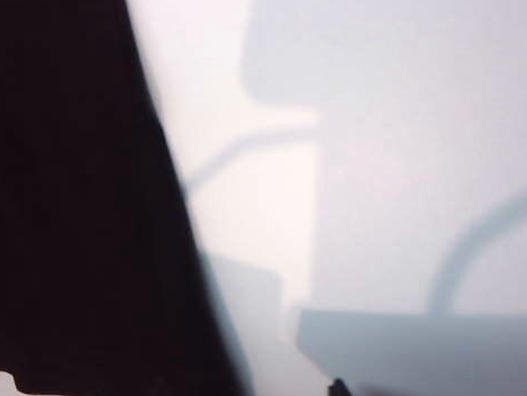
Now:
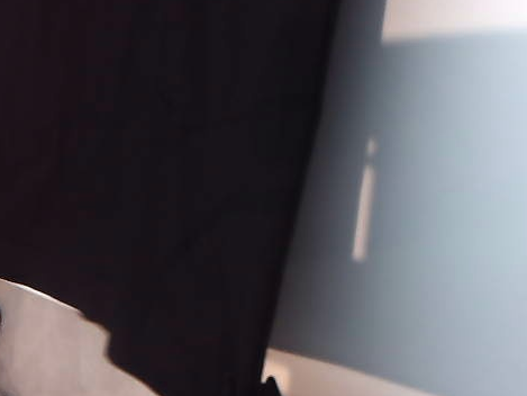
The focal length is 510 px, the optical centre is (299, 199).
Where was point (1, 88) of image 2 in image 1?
out of view
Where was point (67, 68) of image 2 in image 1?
out of view
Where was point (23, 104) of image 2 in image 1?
out of view
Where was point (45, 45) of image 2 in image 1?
out of view
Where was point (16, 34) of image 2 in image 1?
out of view
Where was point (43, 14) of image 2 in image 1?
out of view
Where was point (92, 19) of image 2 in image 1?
out of view
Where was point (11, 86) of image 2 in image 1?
out of view
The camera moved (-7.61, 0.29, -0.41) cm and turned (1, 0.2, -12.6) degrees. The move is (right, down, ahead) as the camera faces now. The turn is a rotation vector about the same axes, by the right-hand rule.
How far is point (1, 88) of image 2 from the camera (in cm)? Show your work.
Same point in image 1: out of view, so can't triangulate
Depth by eye ≈ 30.4 cm
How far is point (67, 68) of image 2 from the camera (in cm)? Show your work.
Same point in image 1: out of view, so can't triangulate
Depth by eye ≈ 27.1 cm
